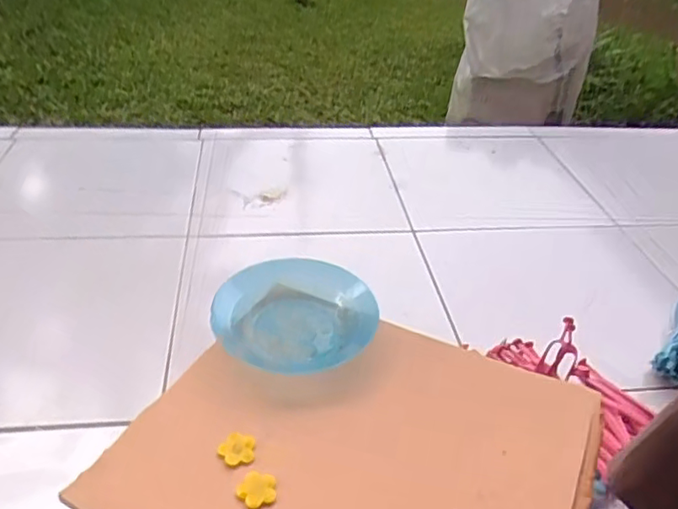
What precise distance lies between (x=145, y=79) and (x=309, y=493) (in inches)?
80.48

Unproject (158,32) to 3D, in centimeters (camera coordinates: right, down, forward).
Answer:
(-77.0, -94.8, 256.4)

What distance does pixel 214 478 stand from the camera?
37.5 centimetres

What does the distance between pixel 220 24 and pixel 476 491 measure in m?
2.658

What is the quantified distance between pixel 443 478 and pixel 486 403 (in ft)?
0.227

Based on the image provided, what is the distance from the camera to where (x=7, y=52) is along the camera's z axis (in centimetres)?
218.0

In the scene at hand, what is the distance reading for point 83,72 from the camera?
2.113m

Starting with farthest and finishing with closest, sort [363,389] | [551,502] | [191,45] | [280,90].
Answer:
[191,45] → [280,90] → [363,389] → [551,502]

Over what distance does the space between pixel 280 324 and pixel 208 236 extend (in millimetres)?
547

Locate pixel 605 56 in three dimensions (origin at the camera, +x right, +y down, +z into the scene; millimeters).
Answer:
(951, -705, 2145)

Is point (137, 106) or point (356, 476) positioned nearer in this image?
point (356, 476)

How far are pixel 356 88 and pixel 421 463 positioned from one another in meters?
2.004

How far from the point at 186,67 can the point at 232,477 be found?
6.982 ft

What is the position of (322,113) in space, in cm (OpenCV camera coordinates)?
(-5.6, -49.3, 209.7)

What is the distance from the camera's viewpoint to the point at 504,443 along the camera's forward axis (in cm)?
39.8

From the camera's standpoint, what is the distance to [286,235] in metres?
1.028

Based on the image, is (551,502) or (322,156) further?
(322,156)

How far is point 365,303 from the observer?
0.482m

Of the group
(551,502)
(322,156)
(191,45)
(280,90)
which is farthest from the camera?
(191,45)

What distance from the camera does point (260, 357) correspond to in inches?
17.81

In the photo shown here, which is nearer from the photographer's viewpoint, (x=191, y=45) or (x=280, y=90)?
(x=280, y=90)

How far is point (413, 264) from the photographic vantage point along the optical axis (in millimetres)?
1096

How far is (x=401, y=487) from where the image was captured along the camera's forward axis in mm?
375
